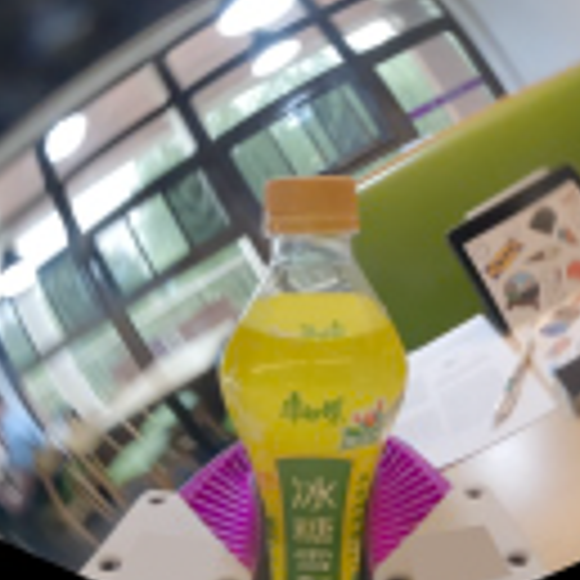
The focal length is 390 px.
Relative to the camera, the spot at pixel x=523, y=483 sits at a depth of 9.6 in.
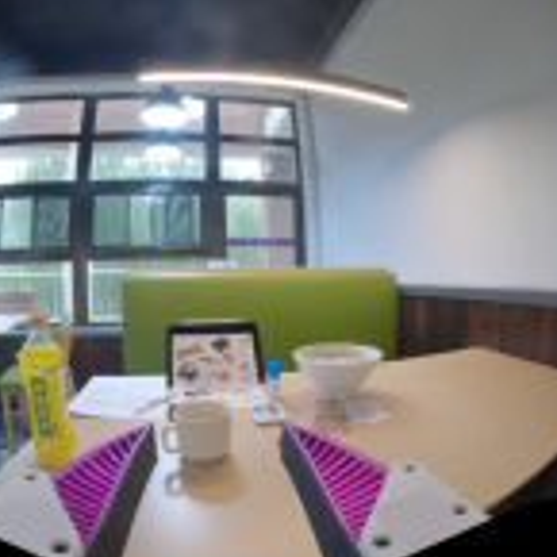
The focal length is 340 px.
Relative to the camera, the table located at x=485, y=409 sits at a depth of 22.2 in.
